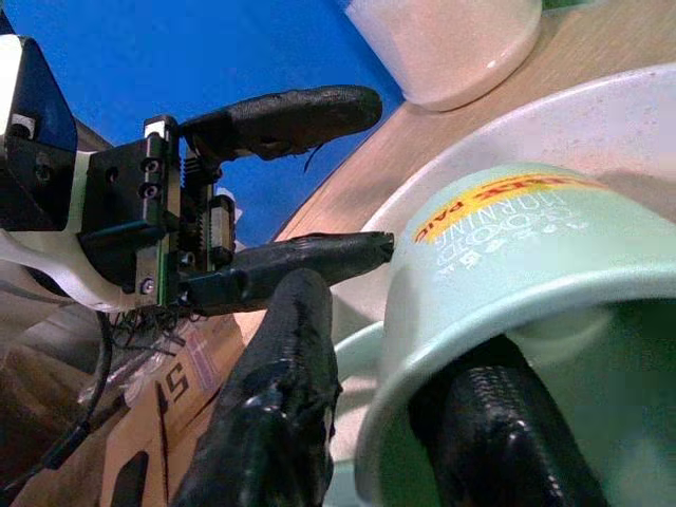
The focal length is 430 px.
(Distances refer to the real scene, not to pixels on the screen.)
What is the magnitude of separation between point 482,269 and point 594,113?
13.5cm

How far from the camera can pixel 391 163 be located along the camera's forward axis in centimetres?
35.1

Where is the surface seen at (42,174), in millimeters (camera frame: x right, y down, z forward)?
(-92, -24, 133)

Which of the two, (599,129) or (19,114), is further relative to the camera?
(599,129)

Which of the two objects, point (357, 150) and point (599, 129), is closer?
point (599, 129)

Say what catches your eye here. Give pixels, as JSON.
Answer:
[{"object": "mug", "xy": [527, 275]}]

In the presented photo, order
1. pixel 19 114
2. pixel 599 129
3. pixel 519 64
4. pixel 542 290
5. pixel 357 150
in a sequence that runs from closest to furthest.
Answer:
pixel 542 290
pixel 19 114
pixel 599 129
pixel 519 64
pixel 357 150

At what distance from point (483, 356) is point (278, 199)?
0.350m

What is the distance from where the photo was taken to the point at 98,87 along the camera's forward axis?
12.89 inches

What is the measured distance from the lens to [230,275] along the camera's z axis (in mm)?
161

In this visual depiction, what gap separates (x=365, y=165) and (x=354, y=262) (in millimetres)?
241

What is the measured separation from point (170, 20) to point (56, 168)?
23.7cm

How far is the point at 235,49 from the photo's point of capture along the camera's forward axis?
13.40 inches

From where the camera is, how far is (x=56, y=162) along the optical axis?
14.0 centimetres

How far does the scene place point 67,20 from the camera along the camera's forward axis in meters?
0.305

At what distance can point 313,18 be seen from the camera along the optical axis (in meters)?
0.343

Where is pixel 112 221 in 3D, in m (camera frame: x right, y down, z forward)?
(-0.077, -0.010, 0.146)

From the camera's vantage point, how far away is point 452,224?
4.15 inches
